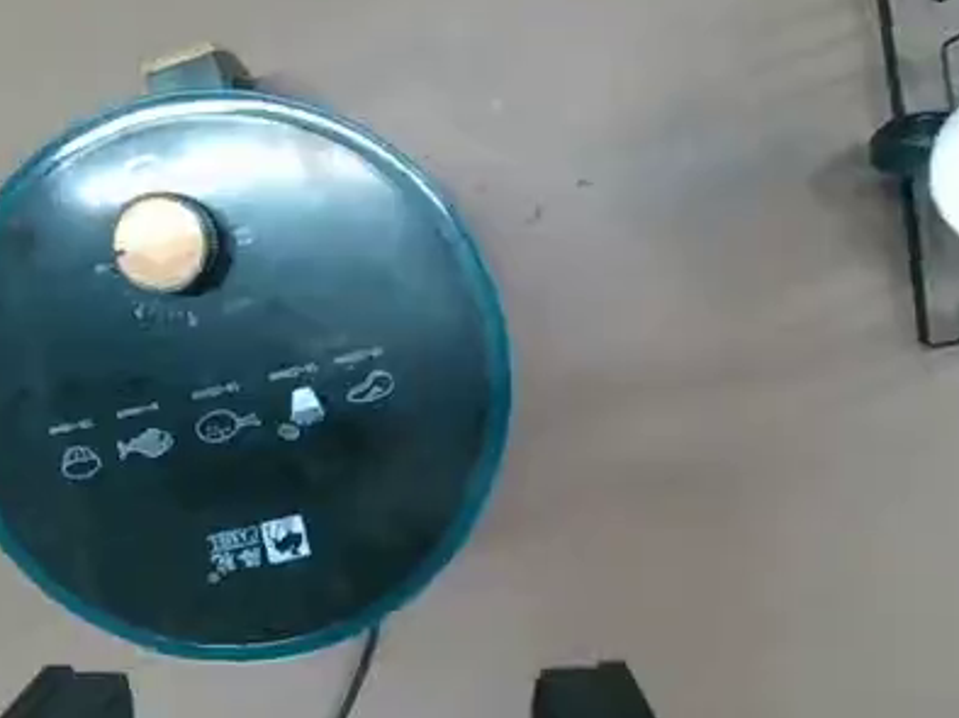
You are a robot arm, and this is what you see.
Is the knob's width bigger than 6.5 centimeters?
No

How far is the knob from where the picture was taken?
31.4 centimeters

